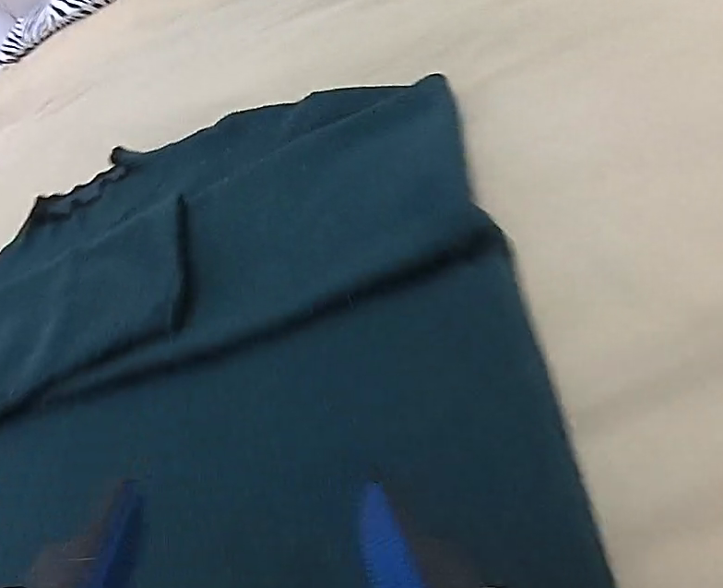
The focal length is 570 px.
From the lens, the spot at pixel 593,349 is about 7.7 inches away.
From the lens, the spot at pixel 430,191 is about 10.7 inches away.
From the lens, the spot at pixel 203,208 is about 12.7 inches away.
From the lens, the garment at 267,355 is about 9.6 inches away.
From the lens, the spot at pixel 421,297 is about 9.4 inches away.
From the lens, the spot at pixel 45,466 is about 9.6 inches away.
